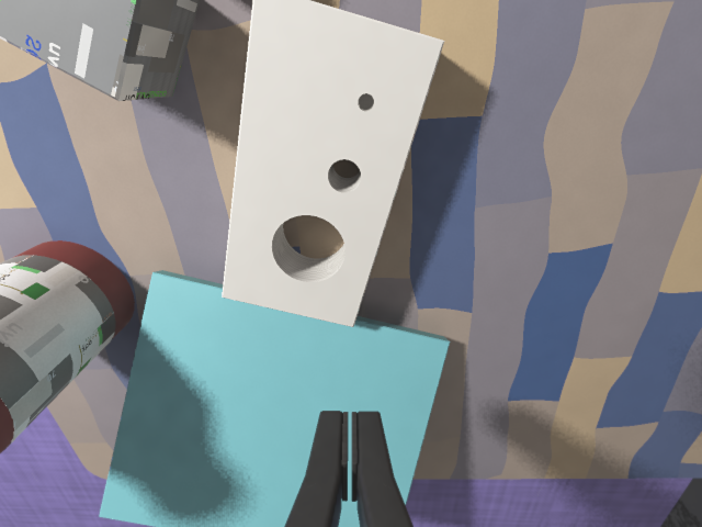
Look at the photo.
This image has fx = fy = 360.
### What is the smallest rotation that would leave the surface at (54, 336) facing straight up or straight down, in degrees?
90

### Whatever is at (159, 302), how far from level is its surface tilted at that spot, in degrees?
23

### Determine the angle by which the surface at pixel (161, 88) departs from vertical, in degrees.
0

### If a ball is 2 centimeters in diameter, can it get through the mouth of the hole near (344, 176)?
no

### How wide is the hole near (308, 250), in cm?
3

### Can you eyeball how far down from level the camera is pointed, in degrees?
63

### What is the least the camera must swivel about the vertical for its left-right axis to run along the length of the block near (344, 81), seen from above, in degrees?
76

